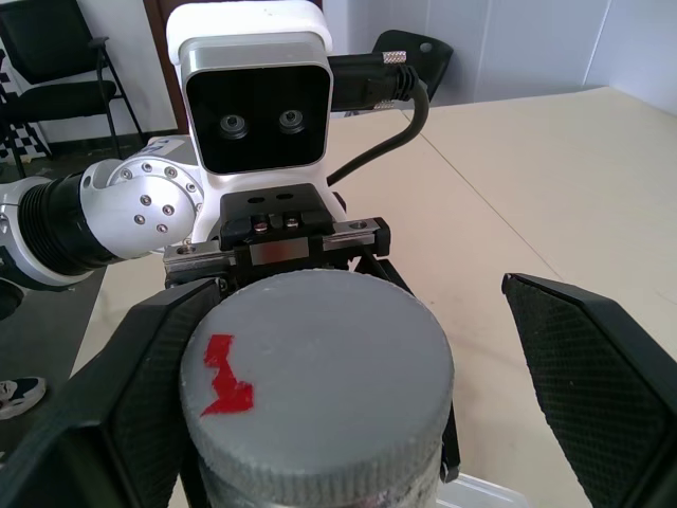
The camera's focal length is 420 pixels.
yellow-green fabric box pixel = not in the image
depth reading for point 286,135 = 136 millimeters
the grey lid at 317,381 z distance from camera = 68 millimeters
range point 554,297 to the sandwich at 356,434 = can't see any sandwich
